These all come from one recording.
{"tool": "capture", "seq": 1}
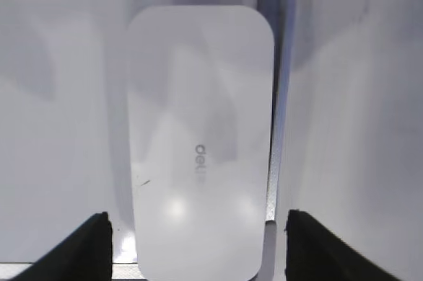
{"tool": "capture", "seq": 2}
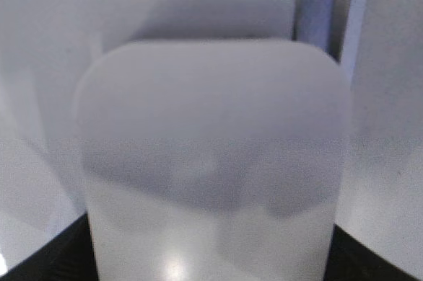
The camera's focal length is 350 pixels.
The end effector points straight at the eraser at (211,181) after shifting 0.00 m right and 0.03 m up.
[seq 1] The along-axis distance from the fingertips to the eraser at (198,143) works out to 0.04 m.
